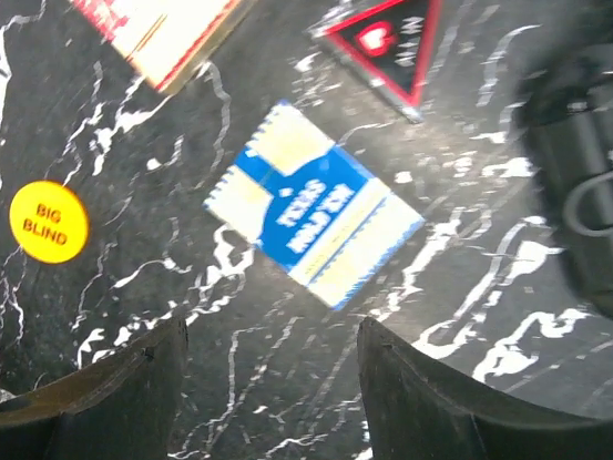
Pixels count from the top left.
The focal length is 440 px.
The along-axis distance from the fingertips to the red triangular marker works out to 13.3 centimetres.
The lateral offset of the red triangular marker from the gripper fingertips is 5.4 centimetres right.
